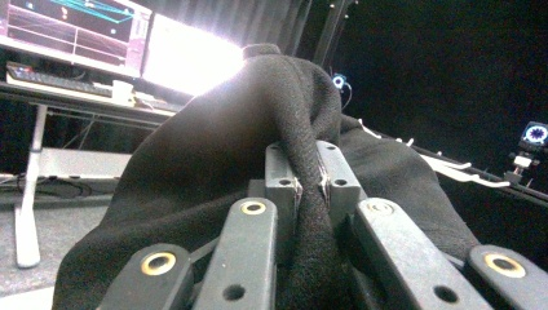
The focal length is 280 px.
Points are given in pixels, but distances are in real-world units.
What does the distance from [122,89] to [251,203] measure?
4.380ft

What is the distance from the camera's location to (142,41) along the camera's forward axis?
1420 millimetres

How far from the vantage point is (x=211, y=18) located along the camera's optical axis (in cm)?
194.2

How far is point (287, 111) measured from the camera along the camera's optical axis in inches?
3.89

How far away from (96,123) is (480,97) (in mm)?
2025

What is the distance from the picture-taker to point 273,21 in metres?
2.233

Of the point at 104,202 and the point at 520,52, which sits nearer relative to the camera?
the point at 520,52

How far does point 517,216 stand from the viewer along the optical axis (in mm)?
1040

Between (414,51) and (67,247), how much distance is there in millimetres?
1936

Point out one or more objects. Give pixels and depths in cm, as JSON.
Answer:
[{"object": "desk", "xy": [58, 96], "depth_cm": 88.0}]

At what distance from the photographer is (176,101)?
5.525 feet

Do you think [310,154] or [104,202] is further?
[104,202]

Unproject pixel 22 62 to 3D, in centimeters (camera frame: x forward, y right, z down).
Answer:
(131.4, -118.5, -43.8)

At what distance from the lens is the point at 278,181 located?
0.084 m

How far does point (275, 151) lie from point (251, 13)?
2.274 m

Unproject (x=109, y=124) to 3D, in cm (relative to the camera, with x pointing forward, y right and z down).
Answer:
(174.6, -103.2, -19.3)

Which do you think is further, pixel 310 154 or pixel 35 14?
pixel 35 14

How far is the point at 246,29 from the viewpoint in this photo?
2.116 meters
